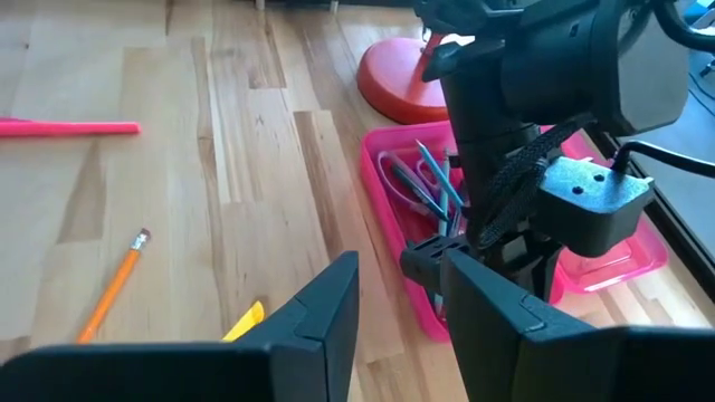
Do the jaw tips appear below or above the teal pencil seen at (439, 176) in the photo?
In the photo, the jaw tips are below the teal pencil seen at (439, 176).
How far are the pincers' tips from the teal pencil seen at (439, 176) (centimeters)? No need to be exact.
The distance from the fingertips to the teal pencil seen at (439, 176) is 27 centimeters.
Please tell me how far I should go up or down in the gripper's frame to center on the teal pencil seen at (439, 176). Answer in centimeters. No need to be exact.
The TCP, moving up or down in the gripper frame to center on the teal pencil seen at (439, 176), needs to go 5 centimeters down.
